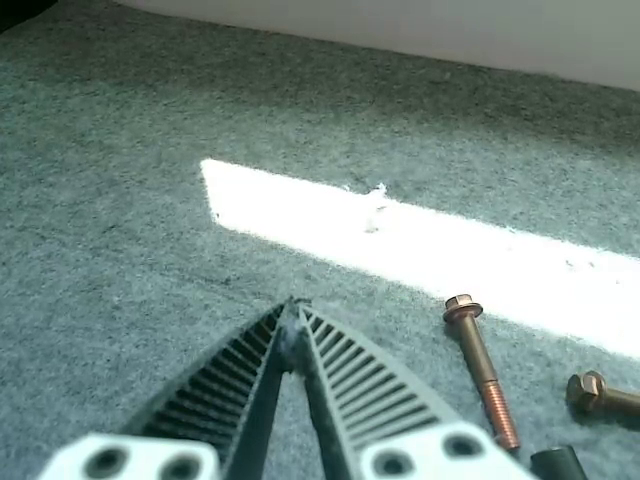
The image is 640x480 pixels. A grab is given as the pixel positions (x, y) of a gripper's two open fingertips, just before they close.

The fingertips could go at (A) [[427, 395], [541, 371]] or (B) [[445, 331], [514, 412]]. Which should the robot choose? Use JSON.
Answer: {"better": "A", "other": "too_narrow"}

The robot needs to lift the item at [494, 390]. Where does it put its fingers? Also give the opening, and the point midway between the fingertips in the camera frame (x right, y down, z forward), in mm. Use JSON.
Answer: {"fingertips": [[451, 363], [499, 351]], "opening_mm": 26, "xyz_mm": [77, 58, 224]}

